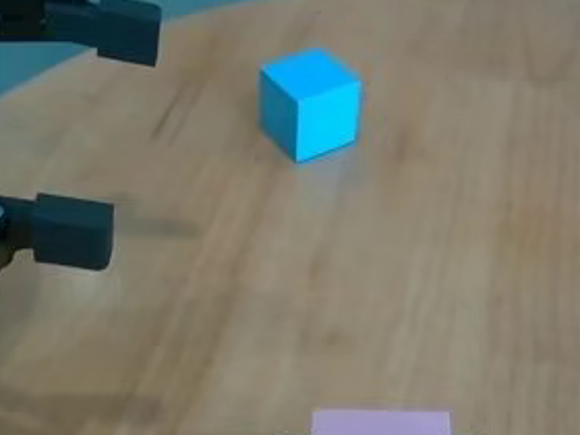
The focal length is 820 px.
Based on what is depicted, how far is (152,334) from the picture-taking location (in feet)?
0.893

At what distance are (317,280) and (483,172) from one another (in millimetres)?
95

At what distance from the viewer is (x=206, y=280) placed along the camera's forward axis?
290mm

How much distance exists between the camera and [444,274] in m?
0.296

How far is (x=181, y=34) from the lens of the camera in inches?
16.22

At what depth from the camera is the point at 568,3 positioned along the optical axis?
452 mm

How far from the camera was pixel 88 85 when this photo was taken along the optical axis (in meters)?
0.377

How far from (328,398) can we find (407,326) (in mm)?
41

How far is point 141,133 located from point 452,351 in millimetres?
164

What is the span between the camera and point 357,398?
25.5 cm

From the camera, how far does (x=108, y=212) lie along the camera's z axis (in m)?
0.197

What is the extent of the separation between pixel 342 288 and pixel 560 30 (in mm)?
224

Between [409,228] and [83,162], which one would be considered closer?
[409,228]

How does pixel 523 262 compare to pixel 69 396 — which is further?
pixel 523 262

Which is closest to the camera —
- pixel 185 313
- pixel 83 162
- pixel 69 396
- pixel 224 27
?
pixel 69 396

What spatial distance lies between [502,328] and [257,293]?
8.5 centimetres

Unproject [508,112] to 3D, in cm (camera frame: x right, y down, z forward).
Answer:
(10.0, -4.7, 37.1)

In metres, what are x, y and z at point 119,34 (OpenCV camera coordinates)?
(-0.051, -0.054, 0.248)

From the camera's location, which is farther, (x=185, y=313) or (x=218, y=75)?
(x=218, y=75)

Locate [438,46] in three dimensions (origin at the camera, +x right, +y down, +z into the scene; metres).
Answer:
(0.075, -0.086, 0.412)

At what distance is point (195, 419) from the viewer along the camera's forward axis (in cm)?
24.8

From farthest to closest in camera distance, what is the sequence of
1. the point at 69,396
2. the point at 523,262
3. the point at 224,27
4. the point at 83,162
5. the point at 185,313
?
the point at 224,27, the point at 83,162, the point at 523,262, the point at 185,313, the point at 69,396
